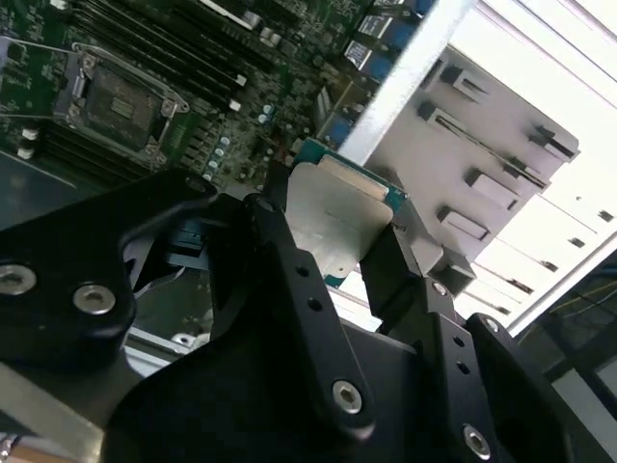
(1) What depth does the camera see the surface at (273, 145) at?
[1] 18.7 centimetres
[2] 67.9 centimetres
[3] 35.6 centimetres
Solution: 3
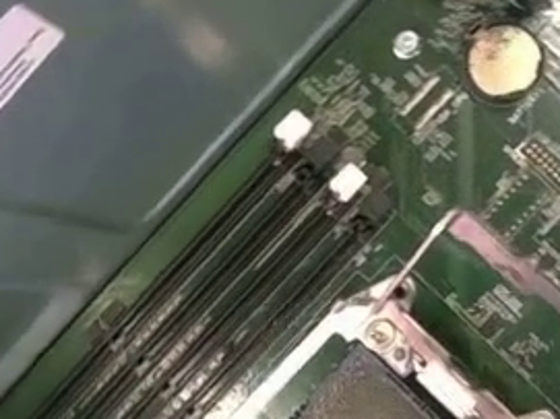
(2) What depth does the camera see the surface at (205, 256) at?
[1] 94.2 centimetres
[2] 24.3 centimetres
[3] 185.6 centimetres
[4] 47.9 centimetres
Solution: 2
